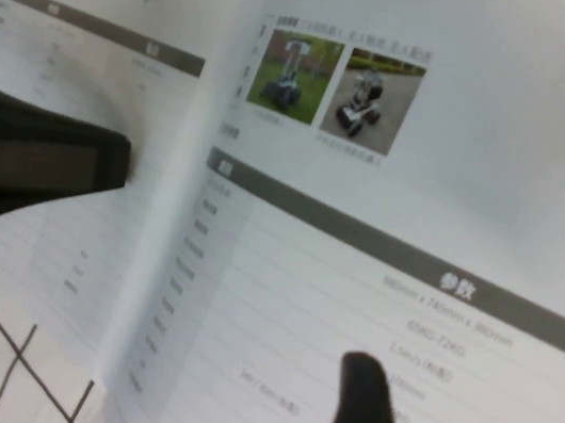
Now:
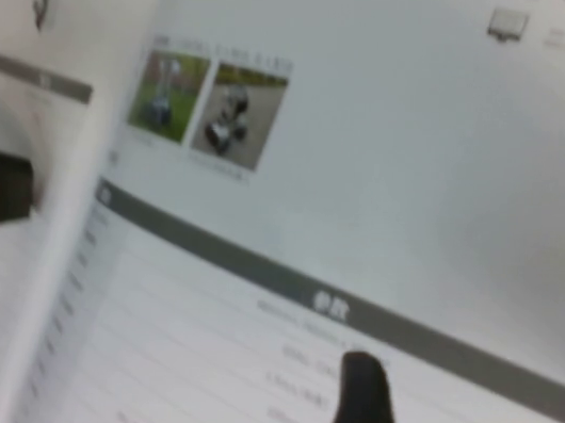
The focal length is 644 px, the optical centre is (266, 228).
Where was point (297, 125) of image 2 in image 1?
[435, 111]
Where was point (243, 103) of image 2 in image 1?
[377, 90]
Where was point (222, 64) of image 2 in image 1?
[356, 50]
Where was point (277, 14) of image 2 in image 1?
[417, 4]
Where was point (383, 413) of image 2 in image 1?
on the gripper
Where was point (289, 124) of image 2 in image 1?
[426, 109]
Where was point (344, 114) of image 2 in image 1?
[486, 103]
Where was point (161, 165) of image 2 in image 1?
[287, 143]
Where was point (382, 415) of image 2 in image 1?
on the gripper
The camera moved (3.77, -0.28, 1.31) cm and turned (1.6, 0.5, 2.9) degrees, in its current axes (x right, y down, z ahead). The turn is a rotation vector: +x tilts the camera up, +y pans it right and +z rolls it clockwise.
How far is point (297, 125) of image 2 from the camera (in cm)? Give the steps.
Match in image 1: (435, 111)
Lens distortion: small
Corrected for the turn = (435, 111) rotated by (-1.6, -0.5, -2.9) degrees = (423, 122)
Shift in x = 423 - 297 = 126 px
Pixels from centre = 423 - 266 = 157 px
Depth = (focal length * move right - pixels from centre * move ahead) / shift = (644 * 3.77 - 157 * 1.31) / 126 = (2427.88 - 205.67) / 126 = 2222.21 / 126 = 17.6 cm
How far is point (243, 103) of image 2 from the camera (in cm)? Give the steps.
Match in image 1: (377, 90)
Lens distortion: small
Corrected for the turn = (377, 90) rotated by (-1.6, -0.5, -2.9) degrees = (364, 104)
Shift in x = 364 - 243 = 121 px
Pixels from centre = 364 - 266 = 98 px
Depth = (focal length * move right - pixels from centre * move ahead) / shift = (644 * 3.77 - 98 * 1.31) / 121 = (2427.88 - 128.38) / 121 = 2299.5 / 121 = 19.0 cm
